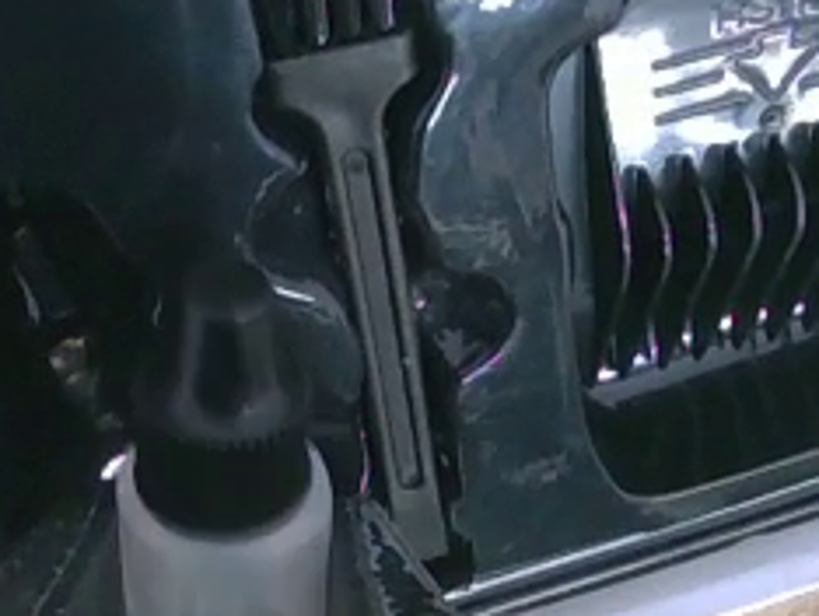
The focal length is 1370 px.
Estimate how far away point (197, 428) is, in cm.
11.8
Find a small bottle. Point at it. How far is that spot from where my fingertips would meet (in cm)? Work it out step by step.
Where the fingertips would meet: at (223, 507), depth: about 14.8 cm
Small bottle: at (225, 488), depth: about 12.2 cm
Ahead = object depth - fingertip depth = 12.2 - 14.8 = -2.6 cm
Right of the fingertips: about 0.2 cm
Down from the fingertips: about -0.6 cm
Straight-line distance = sqrt(ahead^2 + right^2 + down^2) = sqrt((-2.6)^2 + 0.2^2 + (-0.6)^2) = 2.7 cm
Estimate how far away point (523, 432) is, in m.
0.146
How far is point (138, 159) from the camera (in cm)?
11.5
